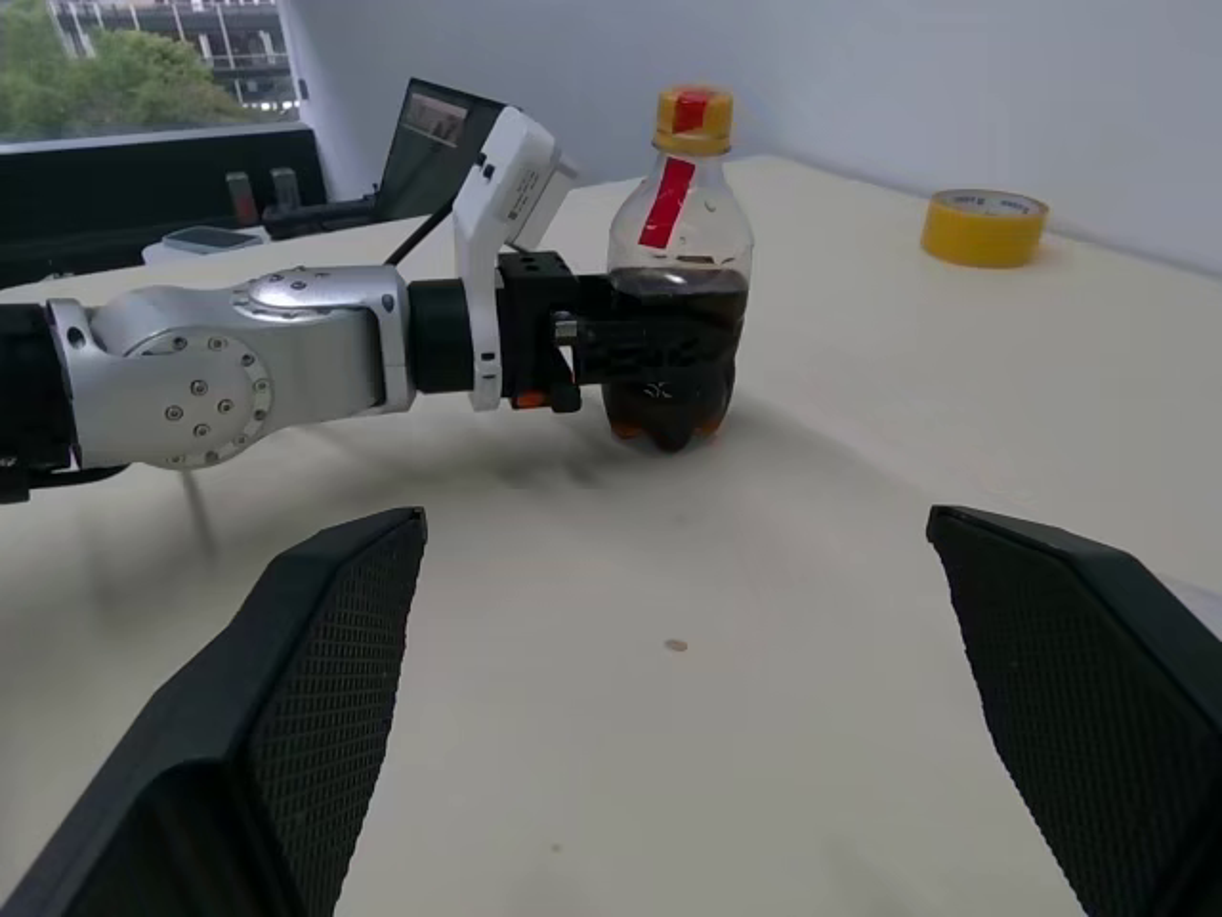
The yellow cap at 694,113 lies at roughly 12 inches from the camera.
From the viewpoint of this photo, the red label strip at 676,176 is 13 inches away.
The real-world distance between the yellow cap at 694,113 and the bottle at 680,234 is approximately 2 inches.
